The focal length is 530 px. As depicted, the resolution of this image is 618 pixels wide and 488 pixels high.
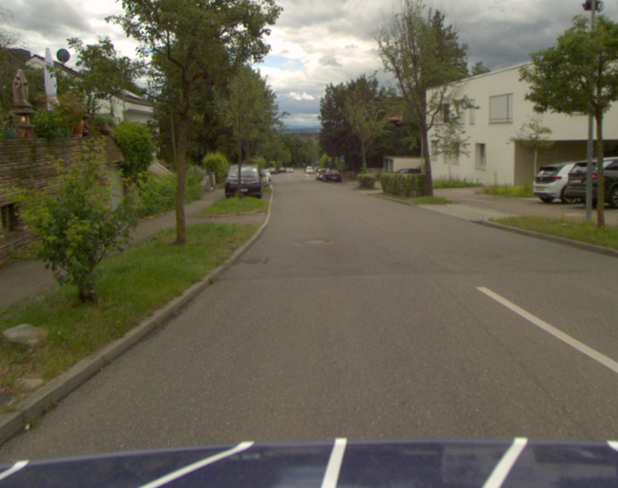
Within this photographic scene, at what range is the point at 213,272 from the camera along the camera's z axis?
8.31m

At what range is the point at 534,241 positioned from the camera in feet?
37.0

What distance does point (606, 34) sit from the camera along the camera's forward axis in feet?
29.4

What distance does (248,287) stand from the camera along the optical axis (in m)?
7.84

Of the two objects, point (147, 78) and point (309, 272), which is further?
point (147, 78)

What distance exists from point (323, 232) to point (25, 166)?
22.1ft

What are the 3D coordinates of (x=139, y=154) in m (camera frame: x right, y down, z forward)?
(-5.56, -3.01, 17.82)

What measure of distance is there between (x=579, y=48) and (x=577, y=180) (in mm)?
8449

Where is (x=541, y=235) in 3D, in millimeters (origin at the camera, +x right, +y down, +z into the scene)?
(5050, -205, 11262)

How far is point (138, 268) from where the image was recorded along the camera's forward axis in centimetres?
806

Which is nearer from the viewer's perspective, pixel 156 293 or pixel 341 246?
pixel 156 293

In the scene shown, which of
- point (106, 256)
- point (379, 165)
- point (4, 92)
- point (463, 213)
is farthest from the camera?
point (379, 165)

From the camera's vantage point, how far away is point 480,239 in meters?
11.8

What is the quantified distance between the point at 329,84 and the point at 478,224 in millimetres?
50654

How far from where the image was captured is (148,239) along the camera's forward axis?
1337cm

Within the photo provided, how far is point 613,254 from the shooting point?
8971 millimetres

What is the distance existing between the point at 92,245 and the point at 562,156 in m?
34.0

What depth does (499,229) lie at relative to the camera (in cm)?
1293

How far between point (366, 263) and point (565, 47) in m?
5.90

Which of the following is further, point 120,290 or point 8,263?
point 8,263

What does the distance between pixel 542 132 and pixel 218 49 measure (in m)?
21.3

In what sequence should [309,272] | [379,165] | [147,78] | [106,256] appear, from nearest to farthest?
[106,256]
[309,272]
[147,78]
[379,165]

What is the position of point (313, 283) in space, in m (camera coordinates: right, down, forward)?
(0.10, 0.55, 7.87)
